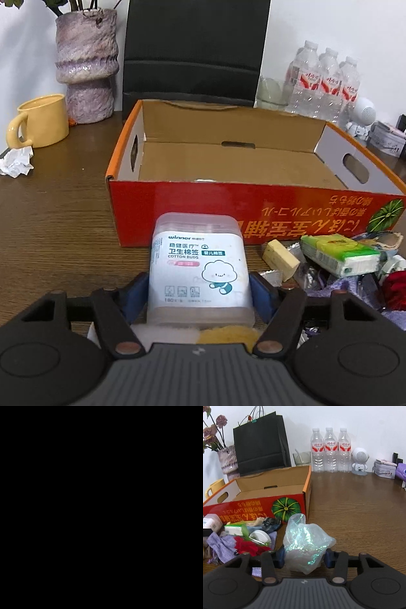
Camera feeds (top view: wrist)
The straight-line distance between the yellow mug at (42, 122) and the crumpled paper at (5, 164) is 9.8 cm.
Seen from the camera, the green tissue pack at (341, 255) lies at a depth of 16.3 cm.
